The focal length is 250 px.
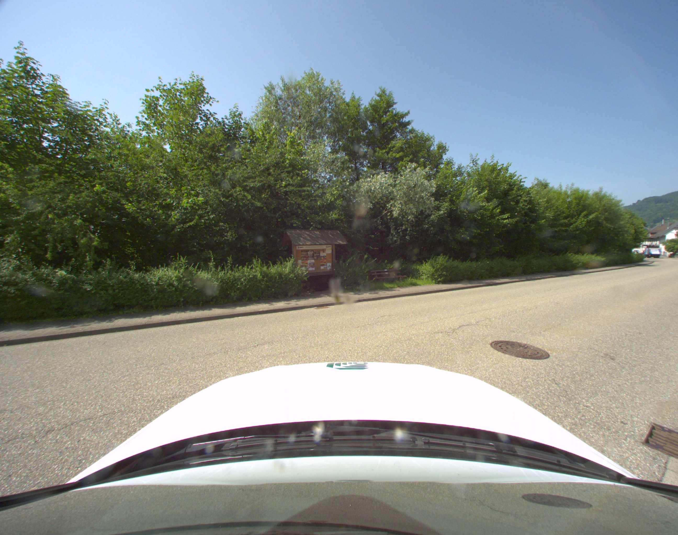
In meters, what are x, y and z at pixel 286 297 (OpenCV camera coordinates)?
(-2.10, 1.12, 9.24)

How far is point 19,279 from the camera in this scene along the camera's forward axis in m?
5.78

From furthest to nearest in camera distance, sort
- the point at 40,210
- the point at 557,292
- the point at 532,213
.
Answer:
1. the point at 532,213
2. the point at 557,292
3. the point at 40,210

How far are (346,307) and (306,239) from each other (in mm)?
3777

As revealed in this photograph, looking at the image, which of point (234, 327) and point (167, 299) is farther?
point (167, 299)

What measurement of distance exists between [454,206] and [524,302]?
28.5 feet

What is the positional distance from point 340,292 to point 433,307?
13.2 feet

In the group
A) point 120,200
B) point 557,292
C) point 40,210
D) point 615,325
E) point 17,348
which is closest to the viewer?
point 17,348

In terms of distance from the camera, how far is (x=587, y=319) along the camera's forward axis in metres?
6.11

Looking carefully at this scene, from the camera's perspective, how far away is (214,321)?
6.30 metres

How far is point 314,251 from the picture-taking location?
11.1 metres

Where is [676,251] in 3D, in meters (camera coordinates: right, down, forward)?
(100.18, -4.38, 76.28)

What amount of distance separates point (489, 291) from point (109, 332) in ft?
42.1

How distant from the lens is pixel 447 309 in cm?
719

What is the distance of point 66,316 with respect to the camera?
632 cm

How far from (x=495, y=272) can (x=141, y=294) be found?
18.1 m

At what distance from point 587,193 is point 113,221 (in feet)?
139

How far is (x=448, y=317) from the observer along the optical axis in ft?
20.2

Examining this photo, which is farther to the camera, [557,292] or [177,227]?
[557,292]

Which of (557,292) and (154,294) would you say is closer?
(154,294)

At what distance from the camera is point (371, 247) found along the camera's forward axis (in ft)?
53.9

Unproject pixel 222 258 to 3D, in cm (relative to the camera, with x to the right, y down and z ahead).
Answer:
(-468, -30, 979)

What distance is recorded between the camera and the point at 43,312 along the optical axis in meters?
6.05
